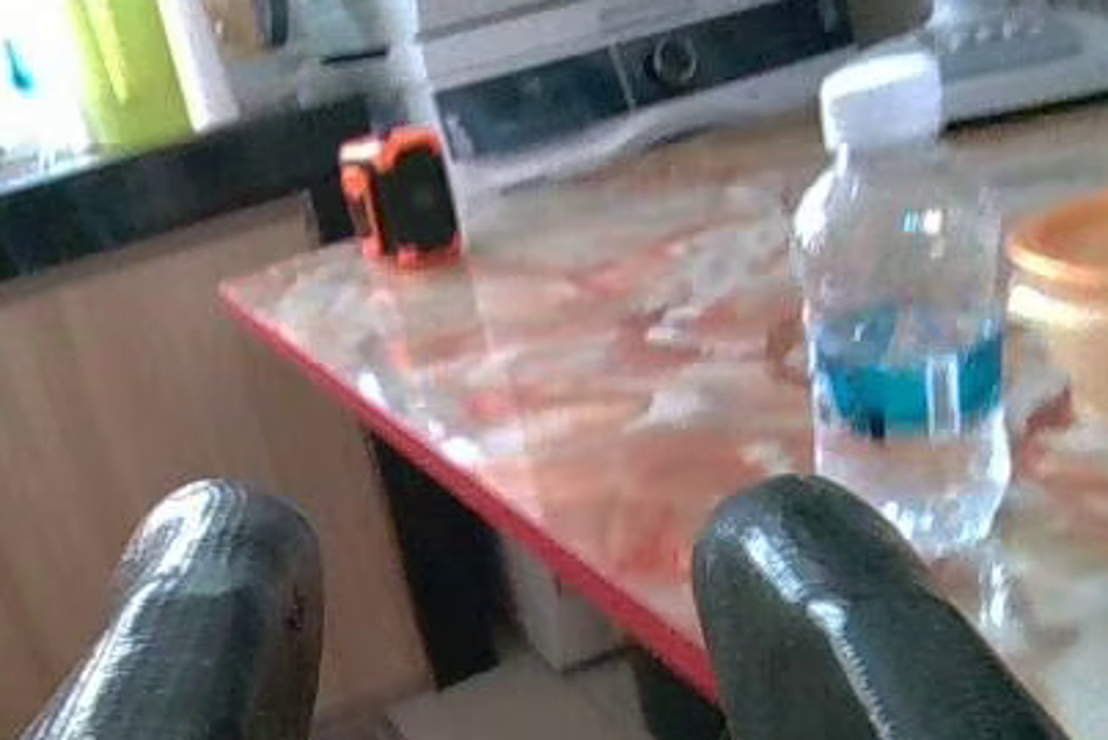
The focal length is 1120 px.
Planning a pinch grasp on the small bottle seen at [903, 276]: how wide is it? Round it. Probably around 2 inches.
